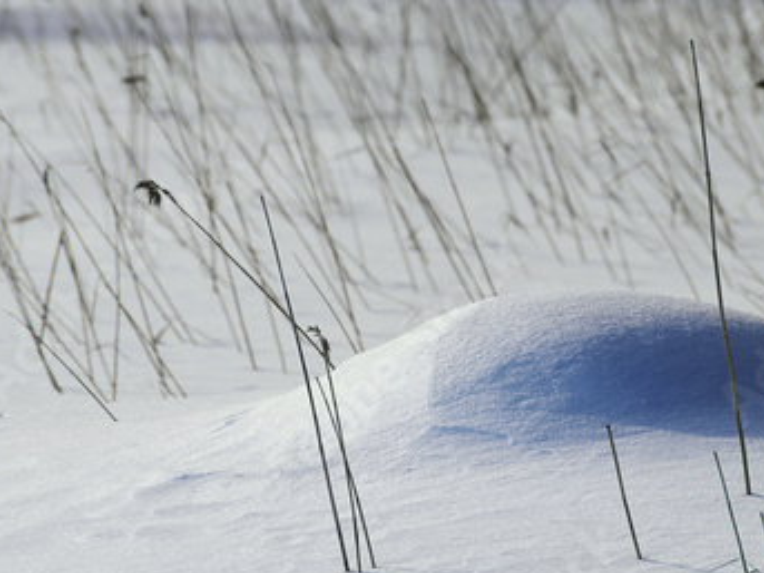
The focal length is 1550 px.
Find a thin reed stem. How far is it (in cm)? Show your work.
Position in the image: (716, 273)
Edge pixels: (693, 41), (747, 491)
Size in pixels = √((747 - 693)² + (491 - 41)²) = 453 px
Physical size ≈ 100.0 cm
Distance from the camera = focal length × physical size / size in pixels = 1550 × 100.0 / 453 = 342.2 cm
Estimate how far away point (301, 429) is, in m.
3.850
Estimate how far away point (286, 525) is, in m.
3.472
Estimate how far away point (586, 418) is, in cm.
370.5
